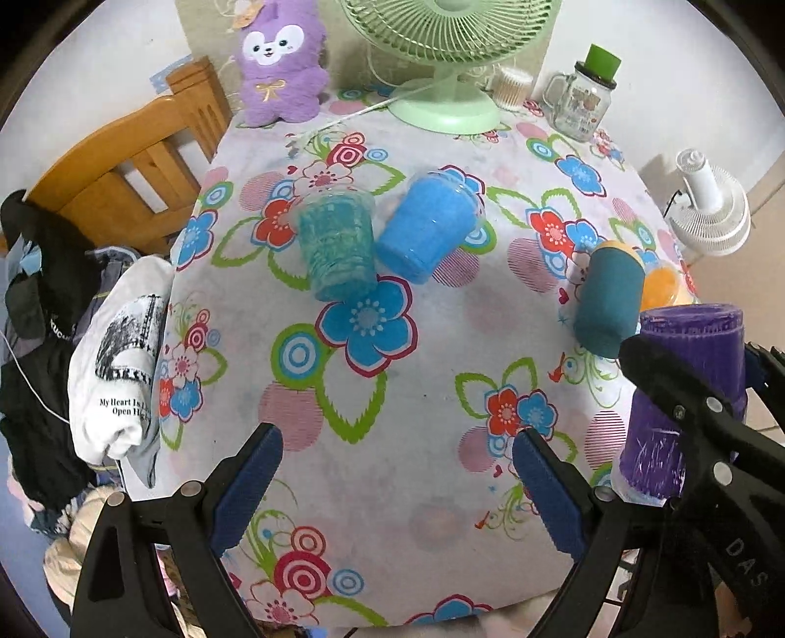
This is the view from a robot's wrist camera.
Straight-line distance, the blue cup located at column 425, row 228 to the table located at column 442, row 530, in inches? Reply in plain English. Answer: In the real scene, the blue cup located at column 425, row 228 and the table are separated by 9.5 inches, point to point.
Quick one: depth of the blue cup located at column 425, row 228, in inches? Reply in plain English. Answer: Relative to the camera, the blue cup located at column 425, row 228 sits at a depth of 8.7 inches.
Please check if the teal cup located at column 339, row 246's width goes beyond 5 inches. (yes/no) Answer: No.
